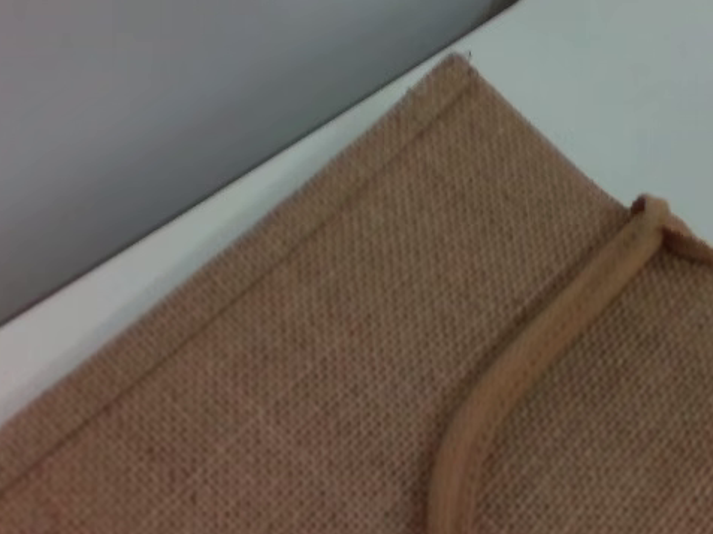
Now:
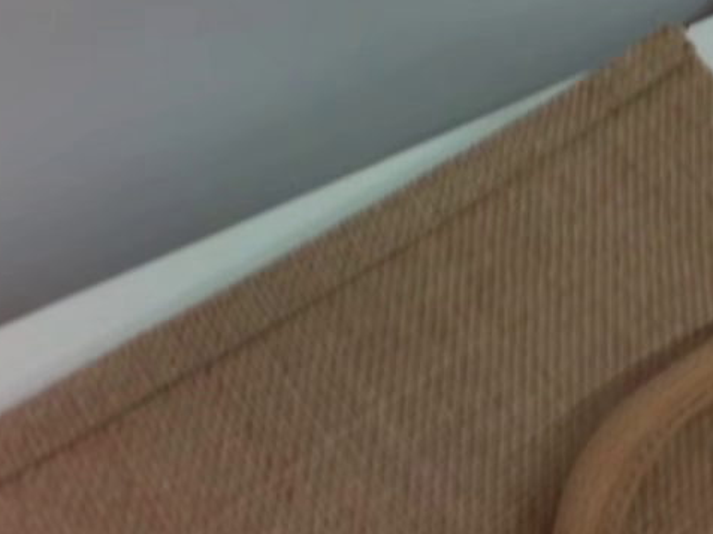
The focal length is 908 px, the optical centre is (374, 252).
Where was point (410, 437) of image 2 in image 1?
[287, 433]
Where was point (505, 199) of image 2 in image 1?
[340, 222]
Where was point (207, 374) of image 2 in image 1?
[108, 414]
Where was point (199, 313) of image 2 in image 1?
[93, 364]
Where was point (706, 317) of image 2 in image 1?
[512, 292]
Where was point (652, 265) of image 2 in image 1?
[465, 257]
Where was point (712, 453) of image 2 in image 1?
[526, 400]
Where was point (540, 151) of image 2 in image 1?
[363, 178]
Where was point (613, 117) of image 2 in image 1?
[419, 139]
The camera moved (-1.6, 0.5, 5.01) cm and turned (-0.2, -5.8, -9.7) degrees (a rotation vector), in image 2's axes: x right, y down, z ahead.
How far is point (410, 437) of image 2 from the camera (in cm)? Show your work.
Same point in image 1: (287, 433)
Lens distortion: small
With the camera's turn undone = (287, 433) rotated by (0.2, 5.8, 9.7) degrees = (350, 419)
Disparity in x = 350 - 410 = -60 px
Pixels from centre = 350 - 374 = -24 px
Depth = (focal length × move right - pixels from centre × move ahead) / disparity = (908 × (-1.6) - (-24) × 5.01) / (-60) = (-1452.8 - (-120.24)) / (-60) = -1332.56 / (-60) = 22.2 cm
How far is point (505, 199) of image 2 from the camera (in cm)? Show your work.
Same point in image 1: (340, 222)
Lens distortion: small
With the camera's turn undone = (340, 222) rotated by (0.2, 5.8, 9.7) degrees = (437, 221)
Disparity in x = 437 - 505 = -68 px
Pixels from centre = 437 - 374 = 63 px
Depth = (focal length × move right - pixels from centre × move ahead) / disparity = (908 × (-1.6) - 63 × 5.01) / (-68) = (-1452.8 - 315.63) / (-68) = -1768.43 / (-68) = 26.0 cm
